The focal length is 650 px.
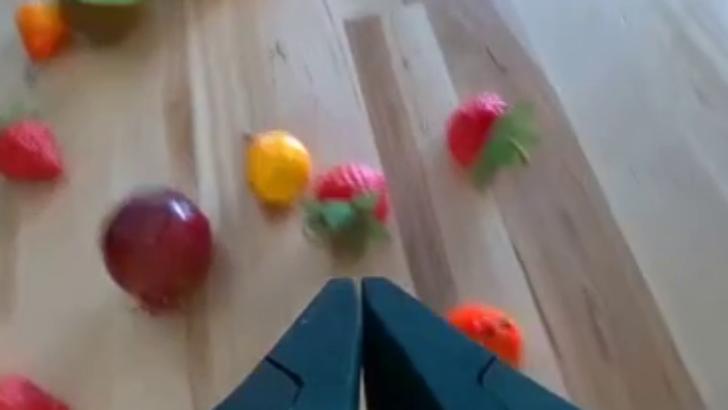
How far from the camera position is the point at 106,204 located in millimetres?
310

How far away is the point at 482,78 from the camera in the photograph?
32.1cm

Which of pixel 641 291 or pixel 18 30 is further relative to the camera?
pixel 18 30

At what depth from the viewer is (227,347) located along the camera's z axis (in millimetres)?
267

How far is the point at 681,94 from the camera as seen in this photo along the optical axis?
0.995 ft

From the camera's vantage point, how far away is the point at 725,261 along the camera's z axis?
26.3 centimetres

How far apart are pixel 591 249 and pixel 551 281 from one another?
0.02 metres

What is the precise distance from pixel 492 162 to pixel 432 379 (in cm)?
20.9

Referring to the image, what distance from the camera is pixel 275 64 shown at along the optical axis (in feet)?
1.12

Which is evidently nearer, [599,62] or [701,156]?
[701,156]

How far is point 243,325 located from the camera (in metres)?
0.27

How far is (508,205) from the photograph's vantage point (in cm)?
28.6

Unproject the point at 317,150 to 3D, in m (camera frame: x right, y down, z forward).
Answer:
(-0.023, -0.027, 0.311)

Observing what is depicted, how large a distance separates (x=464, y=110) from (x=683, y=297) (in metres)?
0.11

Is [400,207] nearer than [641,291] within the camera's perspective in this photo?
No

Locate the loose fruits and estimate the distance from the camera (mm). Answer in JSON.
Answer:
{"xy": [158, 245], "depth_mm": 251}

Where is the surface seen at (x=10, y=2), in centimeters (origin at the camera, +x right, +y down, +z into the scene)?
(-23.1, -13.2, 39.7)

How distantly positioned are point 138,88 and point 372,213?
16.6 centimetres
